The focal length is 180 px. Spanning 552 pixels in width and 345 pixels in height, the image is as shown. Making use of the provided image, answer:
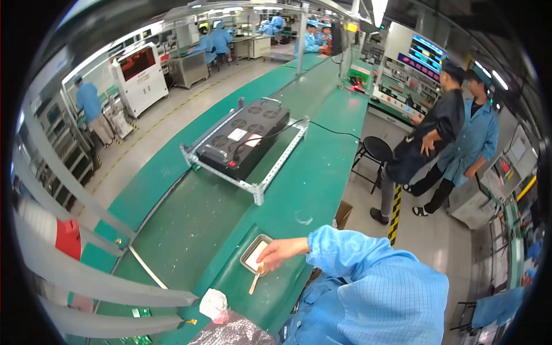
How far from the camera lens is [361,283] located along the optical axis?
172 mm

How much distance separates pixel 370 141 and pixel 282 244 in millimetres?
1444

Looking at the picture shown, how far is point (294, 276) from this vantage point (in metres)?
0.558

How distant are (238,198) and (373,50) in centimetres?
328.6

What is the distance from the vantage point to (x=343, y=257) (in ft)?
1.135

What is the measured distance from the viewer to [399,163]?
3.562 feet

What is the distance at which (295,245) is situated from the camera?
39.3 cm

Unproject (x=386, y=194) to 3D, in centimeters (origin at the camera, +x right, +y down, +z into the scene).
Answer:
(85.3, 12.9, 127.4)

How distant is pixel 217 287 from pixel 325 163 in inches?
29.93

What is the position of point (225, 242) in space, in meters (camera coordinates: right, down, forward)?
(-0.224, 0.248, 0.629)

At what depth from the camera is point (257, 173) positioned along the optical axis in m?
0.847

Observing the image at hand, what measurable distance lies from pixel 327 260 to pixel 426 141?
99.4 cm

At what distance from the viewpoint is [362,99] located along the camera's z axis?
1.435 meters

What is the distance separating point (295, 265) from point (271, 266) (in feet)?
0.600

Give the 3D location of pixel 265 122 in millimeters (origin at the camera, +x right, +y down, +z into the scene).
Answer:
(-83, -270, 812)

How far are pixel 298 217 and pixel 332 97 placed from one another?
4.102 feet

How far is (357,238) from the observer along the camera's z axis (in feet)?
1.199

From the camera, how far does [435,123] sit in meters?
0.665
